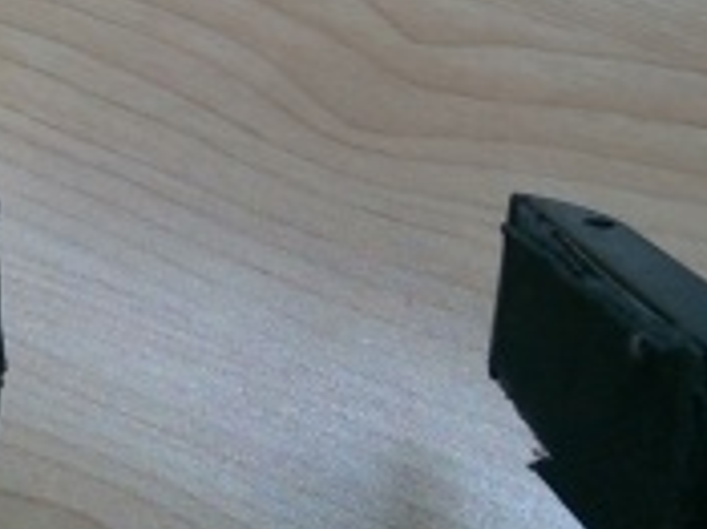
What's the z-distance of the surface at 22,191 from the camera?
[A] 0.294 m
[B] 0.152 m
[B]
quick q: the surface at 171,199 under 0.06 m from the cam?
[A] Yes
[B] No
[B]
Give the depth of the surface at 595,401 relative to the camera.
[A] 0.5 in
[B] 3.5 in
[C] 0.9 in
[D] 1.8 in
[B]
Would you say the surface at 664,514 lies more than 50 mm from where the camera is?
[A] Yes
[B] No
[A]
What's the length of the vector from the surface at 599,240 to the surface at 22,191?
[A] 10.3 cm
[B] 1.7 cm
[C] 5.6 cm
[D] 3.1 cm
[A]
